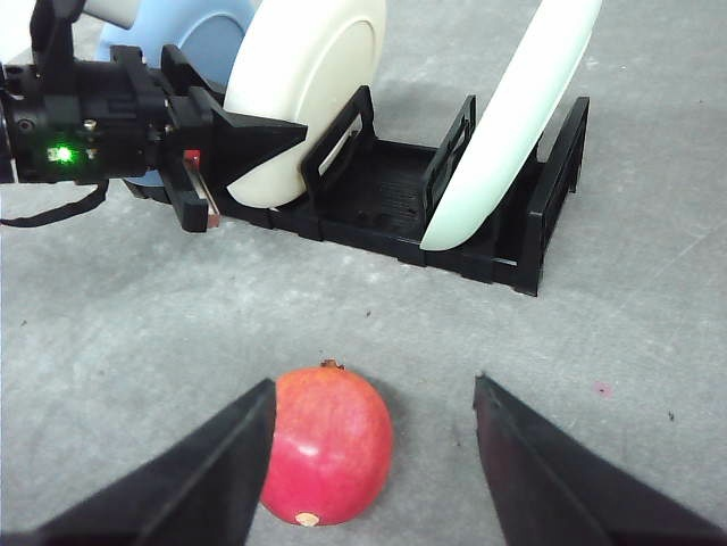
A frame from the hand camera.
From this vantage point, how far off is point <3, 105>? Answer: about 26 centimeters
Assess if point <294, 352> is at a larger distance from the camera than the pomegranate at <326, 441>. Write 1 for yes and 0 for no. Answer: 1
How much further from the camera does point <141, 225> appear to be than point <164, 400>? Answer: about 13 centimeters
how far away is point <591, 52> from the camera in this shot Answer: about 51 centimeters
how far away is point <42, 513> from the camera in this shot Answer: about 32 centimeters
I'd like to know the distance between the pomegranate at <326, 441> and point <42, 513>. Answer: about 21 centimeters
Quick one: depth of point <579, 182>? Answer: about 41 centimeters
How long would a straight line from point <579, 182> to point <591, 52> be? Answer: about 19 centimeters
